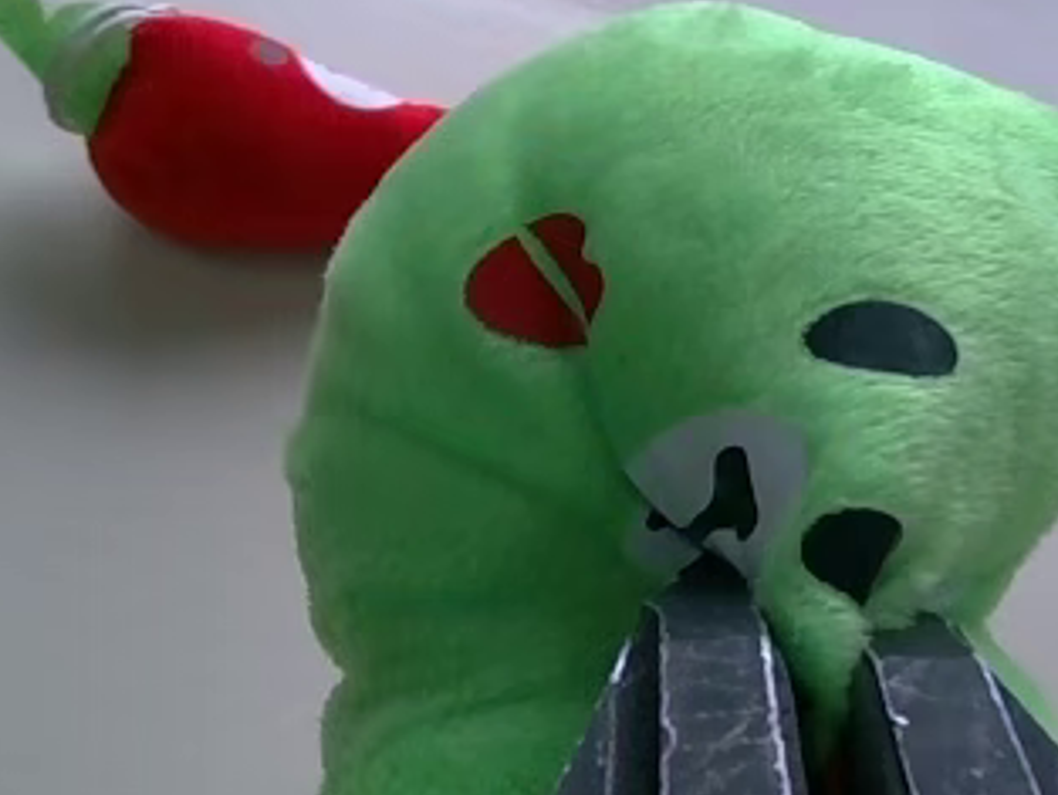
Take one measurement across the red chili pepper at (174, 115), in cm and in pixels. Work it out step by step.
True size ≈ 4.1 cm
Opposite edges: (134, 215), (213, 21)
Size in the image = √((213 − 134)² + (215 − 21)²) = 209 px
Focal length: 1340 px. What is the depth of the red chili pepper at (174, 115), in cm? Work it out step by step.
Distance from the camera = focal length × true size / size in the image = 1340 × 4.1 / 209 = 26.3 cm
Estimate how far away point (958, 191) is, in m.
0.098
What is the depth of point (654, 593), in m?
0.104
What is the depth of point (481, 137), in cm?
11.3
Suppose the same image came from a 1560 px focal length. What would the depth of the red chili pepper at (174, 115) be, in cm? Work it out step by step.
Distance from the camera = focal length × true size / size in the image = 1560 × 4.1 / 209 = 30.6 cm
